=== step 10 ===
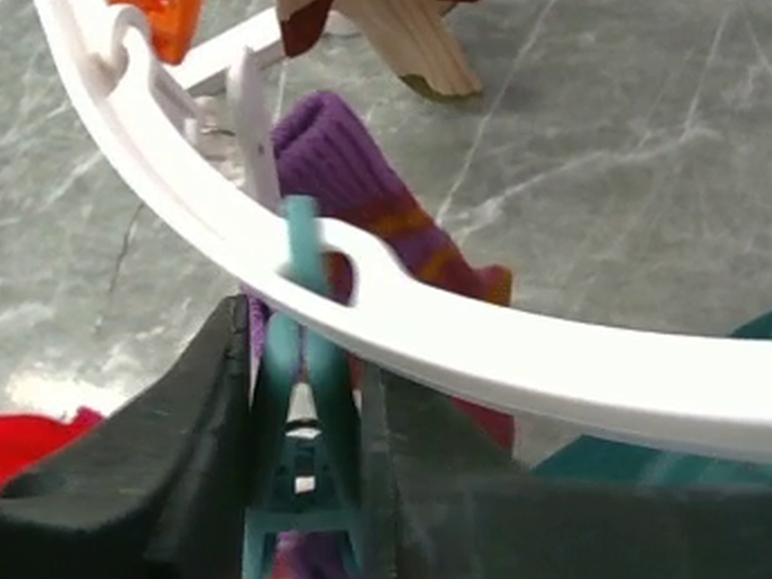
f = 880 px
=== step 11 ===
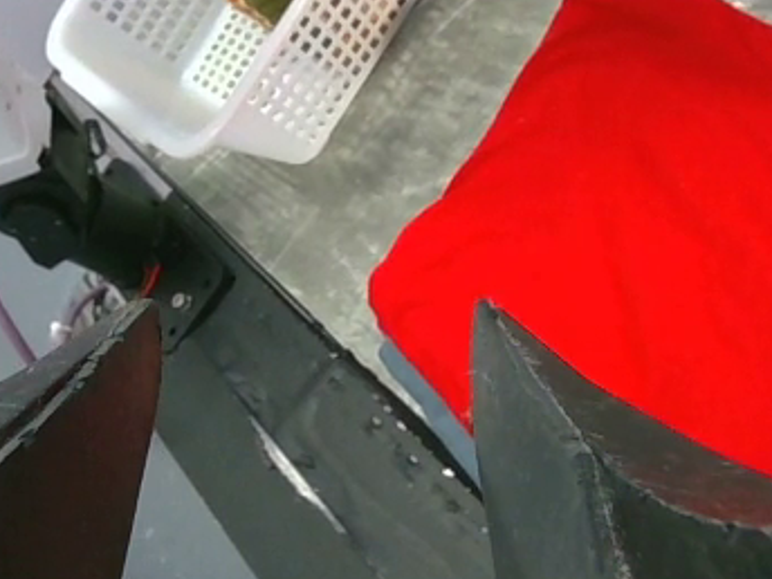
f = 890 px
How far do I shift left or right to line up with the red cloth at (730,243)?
My estimate is 158 mm right.
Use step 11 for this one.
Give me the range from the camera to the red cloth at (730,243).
It's roughly 348 mm from the lens.
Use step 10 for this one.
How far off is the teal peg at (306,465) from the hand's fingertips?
Looks like 30 mm.
